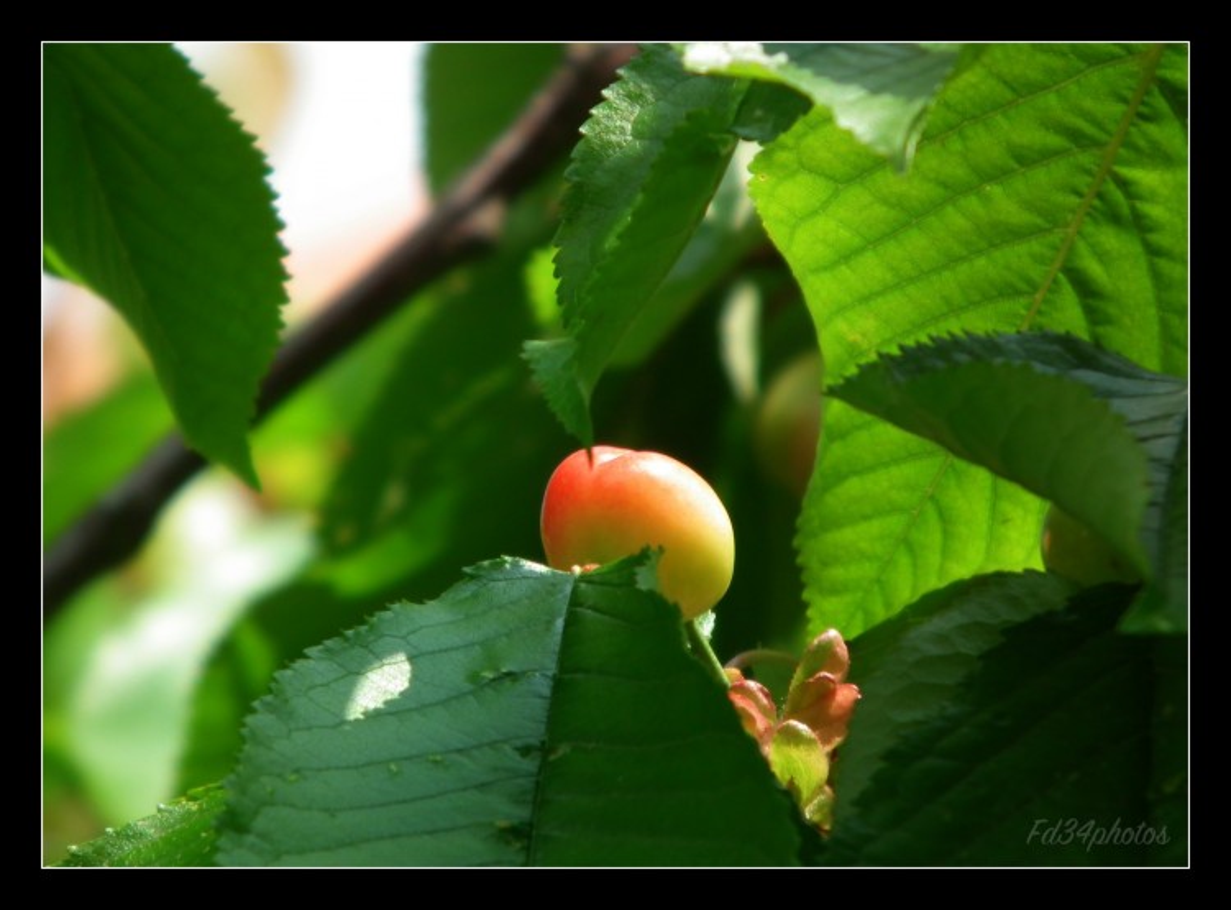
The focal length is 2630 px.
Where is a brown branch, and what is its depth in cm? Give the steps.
Position in the image: (348, 311)
Opposite edges: (43, 597), (629, 50)
Span in the image = sqrt((629 - 43)**2 + (597 - 50)**2) = 802 px
True span ~ 13.1 cm
Distance = focal length * true span / span in the image = 2630 * 13.1 / 802 = 43.0 cm
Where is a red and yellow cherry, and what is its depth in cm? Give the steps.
Position in the image: (640, 519)
Opposite edges: (549, 482), (734, 562)
Span in the image = sqrt((734 - 549)**2 + (562 - 482)**2) = 202 px
True span ~ 2.0 cm
Distance = focal length * true span / span in the image = 2630 * 2.0 / 202 = 26.0 cm
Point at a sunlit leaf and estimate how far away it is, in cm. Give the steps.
Position in the image: (504, 738)
Opposite edges: (248, 743), (741, 733)
Span in the image = sqrt((741 - 248)**2 + (743 - 733)**2) = 493 px
True span ~ 4.3 cm
Distance = focal length * true span / span in the image = 2630 * 4.3 / 493 = 22.9 cm
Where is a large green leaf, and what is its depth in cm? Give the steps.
Position in the image: (974, 261)
Opposite edges: (816, 626), (1097, 45)
Span in the image = sqrt((1097 - 816)**2 + (626 - 45)**2) = 645 px
True span ~ 6.7 cm
Distance = focal length * true span / span in the image = 2630 * 6.7 / 645 = 27.3 cm
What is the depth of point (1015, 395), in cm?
22.3
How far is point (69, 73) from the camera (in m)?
0.299
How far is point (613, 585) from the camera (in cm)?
24.3
